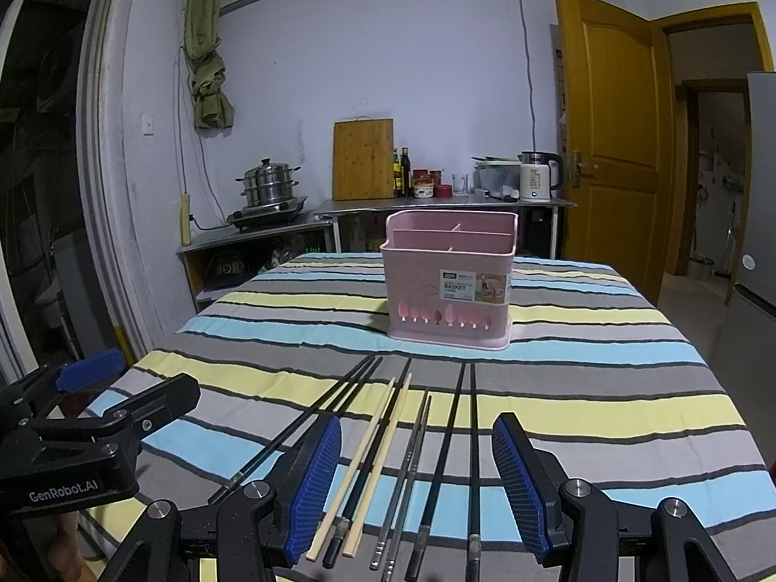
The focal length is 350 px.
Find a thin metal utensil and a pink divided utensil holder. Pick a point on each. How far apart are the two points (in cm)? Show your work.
Thin metal utensil: pixel (411, 445), depth ≈ 26.8 cm
Pink divided utensil holder: pixel (449, 261), depth ≈ 35.6 cm
Difference across the image ≈ 16.8 cm
Depth difference = 35.6 − 26.8 = 8.8 cm
Total distance = √(difference across the image² + depth difference²) = √(16.8² + 8.8²) = 19.0 cm
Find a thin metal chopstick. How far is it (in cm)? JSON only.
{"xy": [421, 542], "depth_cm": 19.0}
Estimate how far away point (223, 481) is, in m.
0.229
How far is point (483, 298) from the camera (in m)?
0.365
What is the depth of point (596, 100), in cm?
128.9
